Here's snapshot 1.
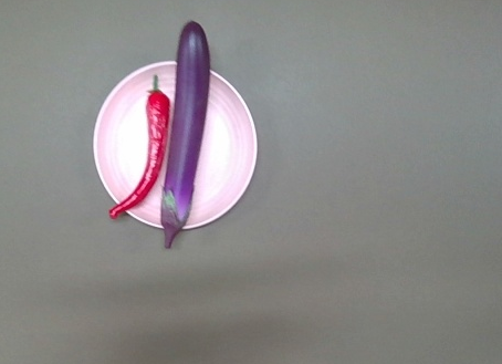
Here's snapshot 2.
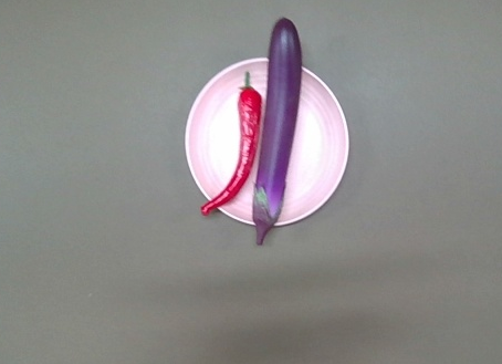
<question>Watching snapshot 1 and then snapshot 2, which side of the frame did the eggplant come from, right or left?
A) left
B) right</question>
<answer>A) left</answer>
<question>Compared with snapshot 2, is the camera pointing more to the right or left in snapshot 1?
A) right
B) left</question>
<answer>A) right</answer>
